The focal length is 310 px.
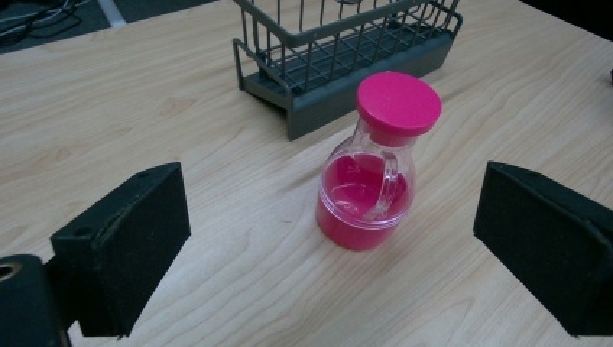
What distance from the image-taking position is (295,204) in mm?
254

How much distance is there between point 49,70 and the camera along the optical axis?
339 mm

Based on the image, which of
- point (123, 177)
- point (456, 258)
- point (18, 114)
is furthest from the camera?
point (18, 114)

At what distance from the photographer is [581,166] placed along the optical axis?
0.299 meters

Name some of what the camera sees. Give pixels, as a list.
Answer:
- dark wire rack (340, 60)
- small clear bottle (369, 190)

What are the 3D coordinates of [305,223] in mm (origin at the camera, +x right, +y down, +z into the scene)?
(-1, 39, 244)

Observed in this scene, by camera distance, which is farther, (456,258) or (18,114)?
(18,114)

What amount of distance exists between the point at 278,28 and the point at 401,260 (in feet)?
0.622

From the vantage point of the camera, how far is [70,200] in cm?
24.4

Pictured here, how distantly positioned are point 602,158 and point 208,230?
37.7 cm

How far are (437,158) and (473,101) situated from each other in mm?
106

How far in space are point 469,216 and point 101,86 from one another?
0.378 metres

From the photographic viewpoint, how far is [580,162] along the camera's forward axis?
0.302 meters

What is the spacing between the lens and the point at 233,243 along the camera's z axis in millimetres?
231

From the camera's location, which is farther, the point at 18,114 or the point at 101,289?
the point at 18,114

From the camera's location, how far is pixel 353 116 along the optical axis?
0.322 m

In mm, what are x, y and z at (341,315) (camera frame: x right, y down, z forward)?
(23, 93, 205)

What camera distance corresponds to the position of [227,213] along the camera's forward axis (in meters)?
0.246
